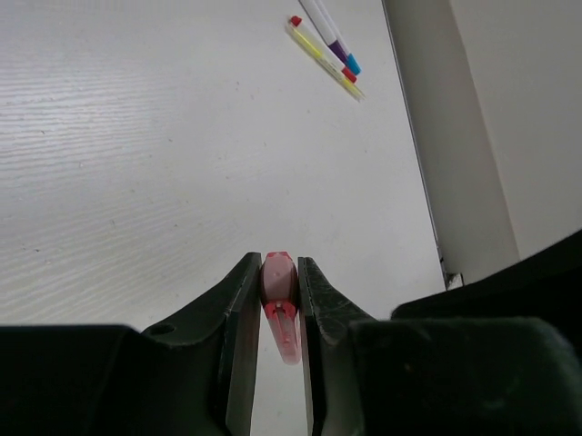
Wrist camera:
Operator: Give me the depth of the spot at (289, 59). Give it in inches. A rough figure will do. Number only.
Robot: 15
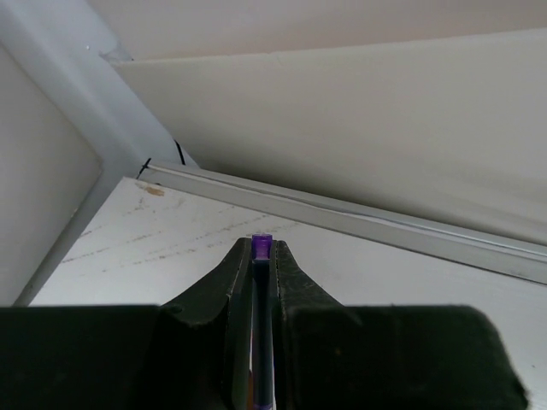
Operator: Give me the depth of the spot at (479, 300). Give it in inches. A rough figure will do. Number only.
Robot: 12
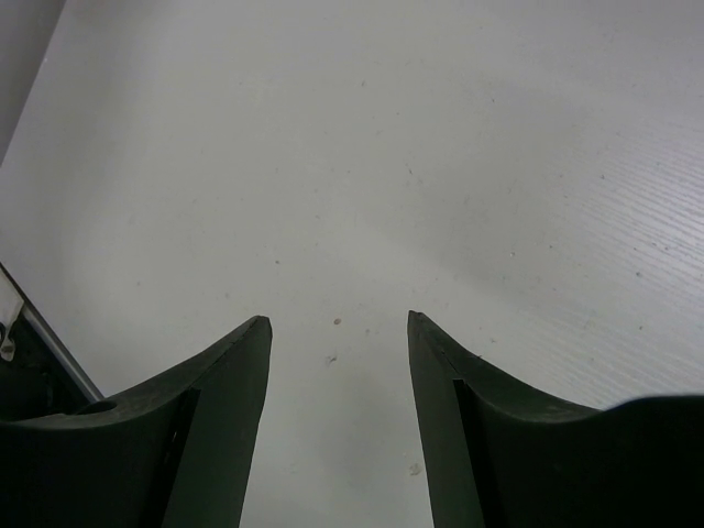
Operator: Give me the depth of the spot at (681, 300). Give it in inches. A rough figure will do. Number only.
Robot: 9
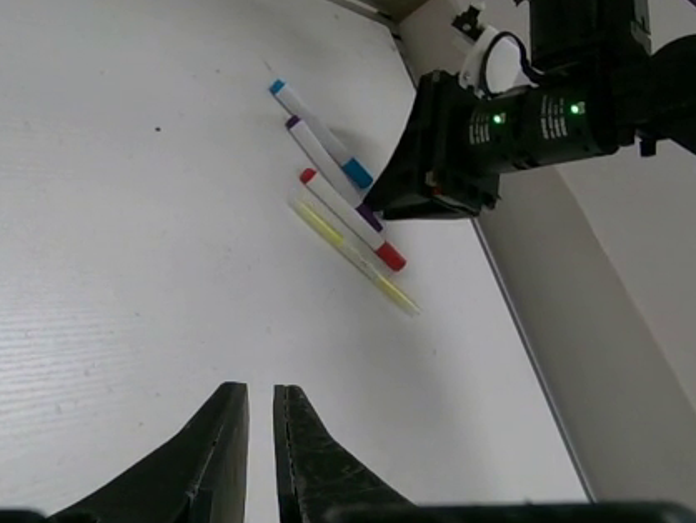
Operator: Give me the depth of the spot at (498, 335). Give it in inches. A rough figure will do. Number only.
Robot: 27
